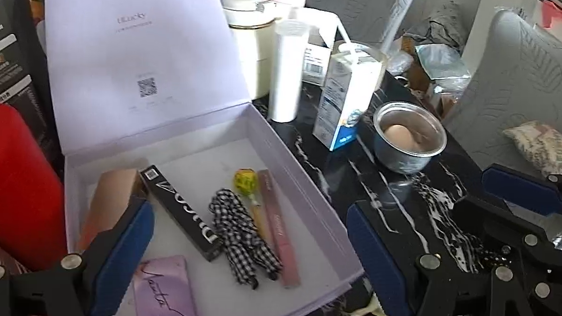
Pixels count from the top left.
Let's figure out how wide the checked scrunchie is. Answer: about 36 mm
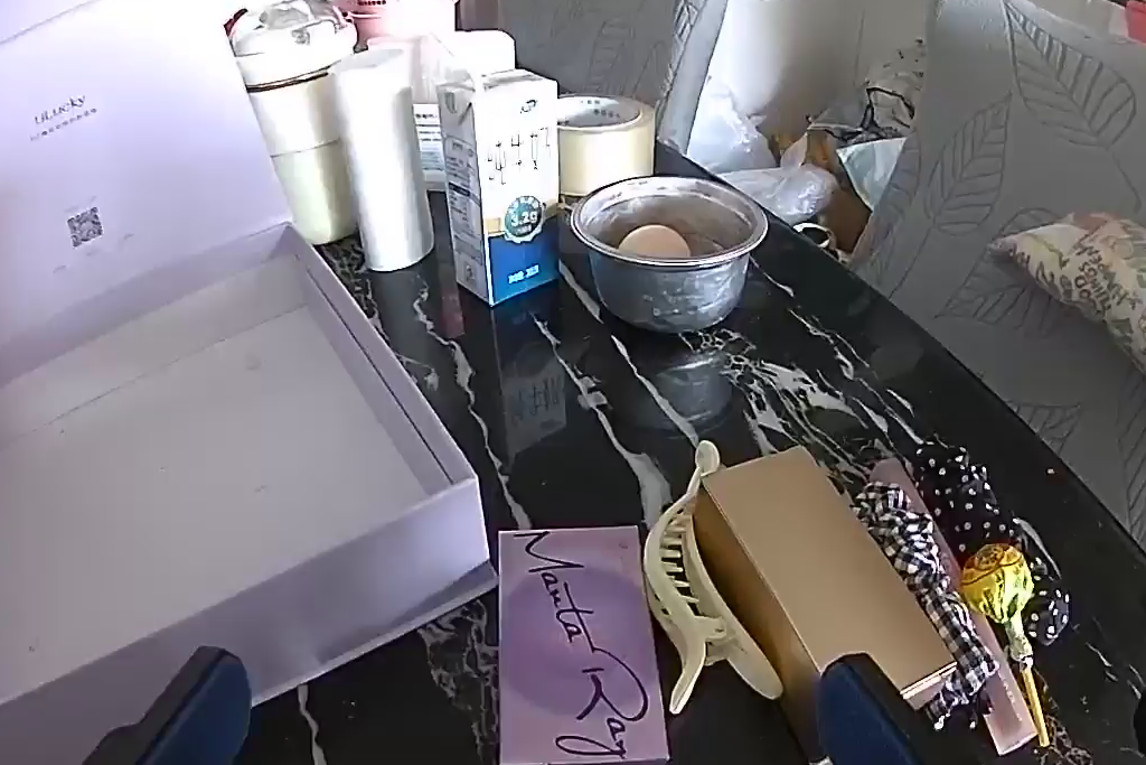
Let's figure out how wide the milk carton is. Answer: about 58 mm
